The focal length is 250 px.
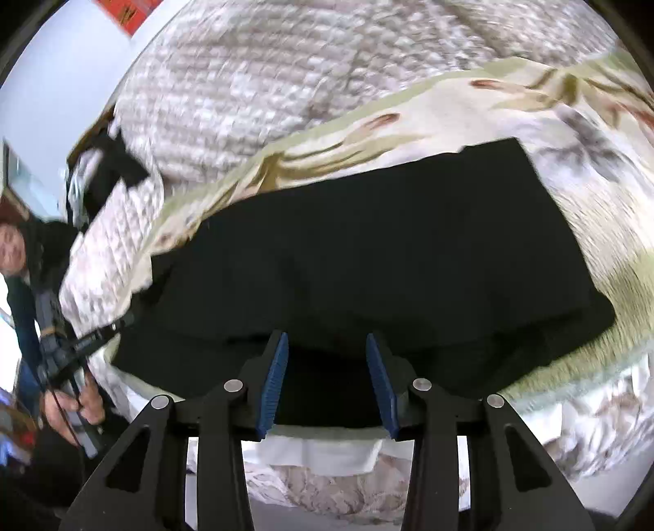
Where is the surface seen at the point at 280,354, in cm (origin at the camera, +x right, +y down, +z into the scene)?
(-1.9, 3.3, 10.0)

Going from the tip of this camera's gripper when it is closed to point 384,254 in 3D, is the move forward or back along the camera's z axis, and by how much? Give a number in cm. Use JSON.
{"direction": "forward", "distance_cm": 2.7}

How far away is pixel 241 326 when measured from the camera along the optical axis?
7.55 inches

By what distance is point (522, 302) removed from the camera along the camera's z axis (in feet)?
0.327

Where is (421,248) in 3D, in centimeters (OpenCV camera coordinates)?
(5.8, -1.6, 14.5)

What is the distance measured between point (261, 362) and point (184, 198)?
0.620 metres

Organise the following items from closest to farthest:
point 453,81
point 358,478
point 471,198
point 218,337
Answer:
point 358,478 → point 471,198 → point 218,337 → point 453,81

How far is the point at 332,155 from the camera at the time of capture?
31.5 centimetres

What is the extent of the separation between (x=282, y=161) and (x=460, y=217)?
327mm

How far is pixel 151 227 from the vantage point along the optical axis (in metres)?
0.529

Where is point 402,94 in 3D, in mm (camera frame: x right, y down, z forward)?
(126, -298, 326)

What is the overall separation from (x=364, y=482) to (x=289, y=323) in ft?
0.388

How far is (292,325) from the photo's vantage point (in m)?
0.165

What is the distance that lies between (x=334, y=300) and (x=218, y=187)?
0.462 metres

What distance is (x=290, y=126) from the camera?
451 mm

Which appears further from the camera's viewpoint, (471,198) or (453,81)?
(453,81)

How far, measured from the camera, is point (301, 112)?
0.427 m

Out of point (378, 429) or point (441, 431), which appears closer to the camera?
point (441, 431)

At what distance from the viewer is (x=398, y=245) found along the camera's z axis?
154 mm

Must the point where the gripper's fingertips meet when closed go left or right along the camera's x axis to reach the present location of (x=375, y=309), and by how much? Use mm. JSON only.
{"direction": "right", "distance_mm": 27}

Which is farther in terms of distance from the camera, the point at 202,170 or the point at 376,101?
the point at 202,170

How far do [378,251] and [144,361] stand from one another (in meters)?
0.315

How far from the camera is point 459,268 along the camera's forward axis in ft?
0.415

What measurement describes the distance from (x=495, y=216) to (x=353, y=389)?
133 millimetres

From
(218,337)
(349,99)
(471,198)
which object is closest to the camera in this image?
(471,198)

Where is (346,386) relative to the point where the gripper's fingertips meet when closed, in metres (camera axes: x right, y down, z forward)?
(0.011, 0.029, 0.007)

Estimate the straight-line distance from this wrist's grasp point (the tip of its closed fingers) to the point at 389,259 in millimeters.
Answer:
64
